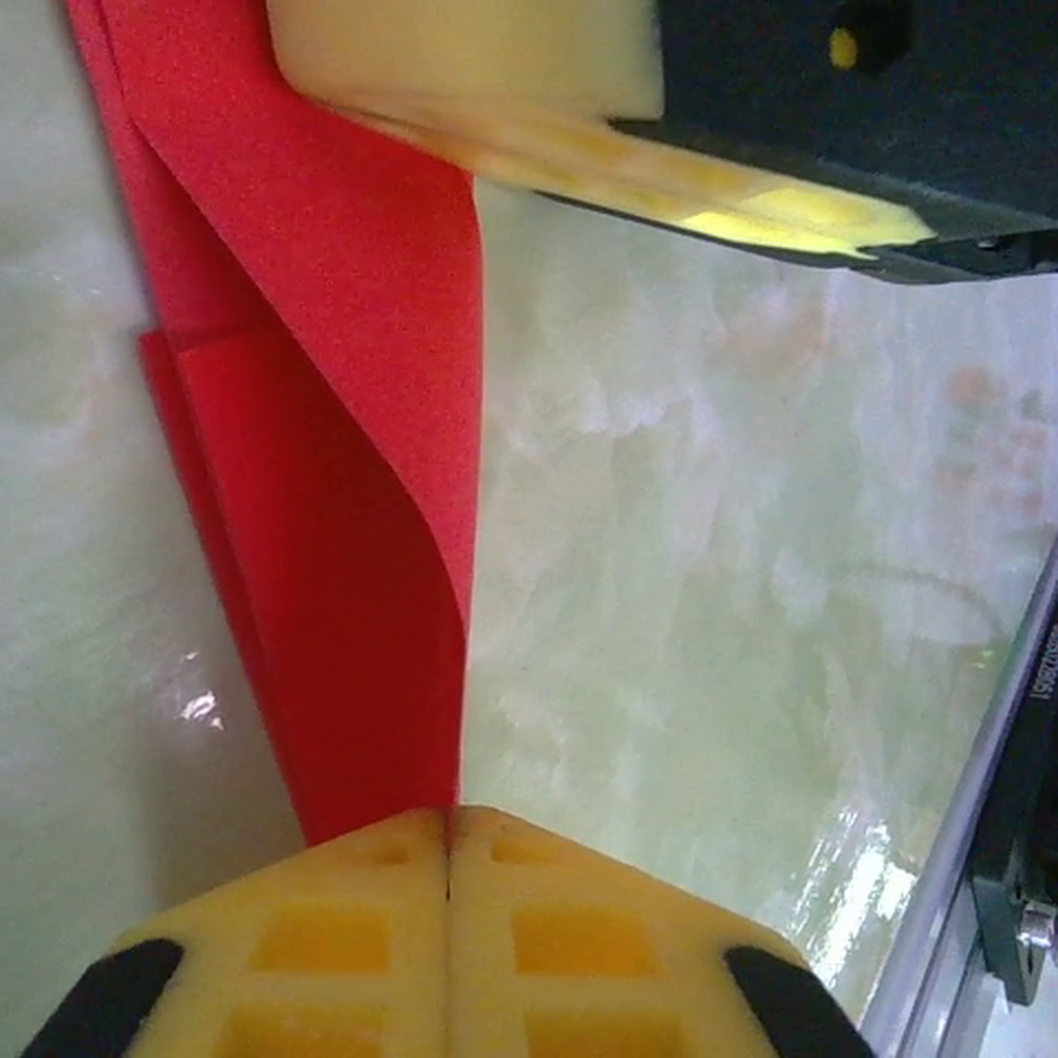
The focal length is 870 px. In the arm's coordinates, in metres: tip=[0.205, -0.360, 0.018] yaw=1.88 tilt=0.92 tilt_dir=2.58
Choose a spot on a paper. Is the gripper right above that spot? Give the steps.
Paper: pixel (329, 441)
Spot straight below the gripper: (439, 796)
Gap right in the picture ≈ -0.015 m
Gap up in the picture ≈ 0.038 m
Picture right, in the arm's axes = (cos(yaw), sin(yaw)) = (cos(1.88), sin(1.88)) = (-0.304, 0.953)
Picture up, in the arm's axes = (-sin(yaw), cos(yaw)) = (-0.953, -0.304)
Move = gap right × picture right + gap up × picture up = -0.015 × (-0.304, 0.953) + 0.038 × (-0.953, -0.304) = (-0.032, -0.026) m
Goal = tip + move = (0.205, -0.360) + (-0.032, -0.026) = (0.173, -0.386) m
Length of the move = √((-0.032)² + (-0.026)²) = 0.041 m
Lined up (within 0.02 m)? 0.041 ≥ 0.02, so no
